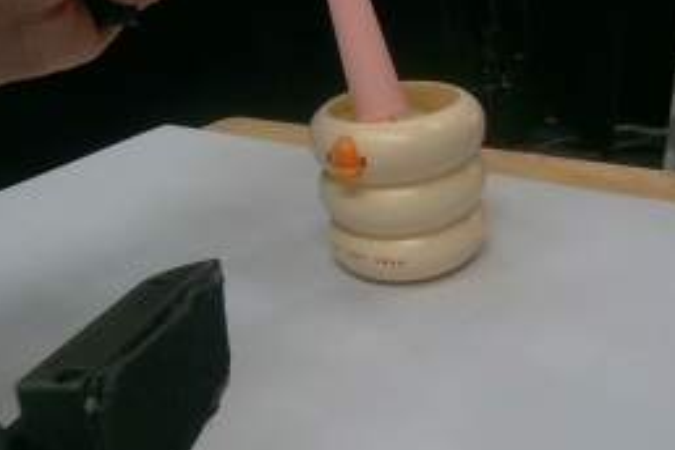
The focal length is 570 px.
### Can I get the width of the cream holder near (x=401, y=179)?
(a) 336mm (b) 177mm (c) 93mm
(c) 93mm

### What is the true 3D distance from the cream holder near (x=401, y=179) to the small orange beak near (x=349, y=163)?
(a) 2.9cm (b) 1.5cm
(a) 2.9cm

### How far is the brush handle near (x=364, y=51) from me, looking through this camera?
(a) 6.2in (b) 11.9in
(b) 11.9in

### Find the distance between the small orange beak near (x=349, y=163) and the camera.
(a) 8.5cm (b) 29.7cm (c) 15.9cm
(b) 29.7cm

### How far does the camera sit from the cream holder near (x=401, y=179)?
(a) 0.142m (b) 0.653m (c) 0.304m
(c) 0.304m

